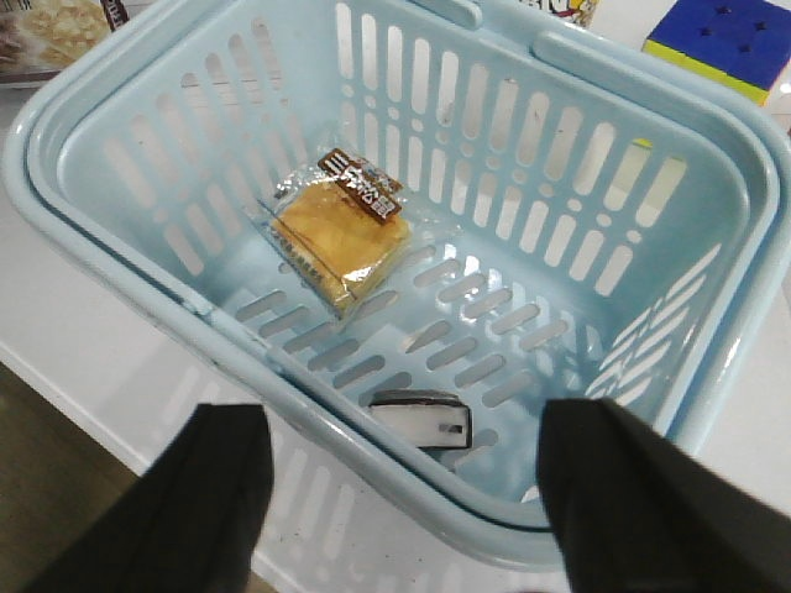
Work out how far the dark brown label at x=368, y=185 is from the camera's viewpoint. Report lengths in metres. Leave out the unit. 0.407
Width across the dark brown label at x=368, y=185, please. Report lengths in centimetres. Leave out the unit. 2.5
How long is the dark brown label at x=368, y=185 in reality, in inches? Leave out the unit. 2.4
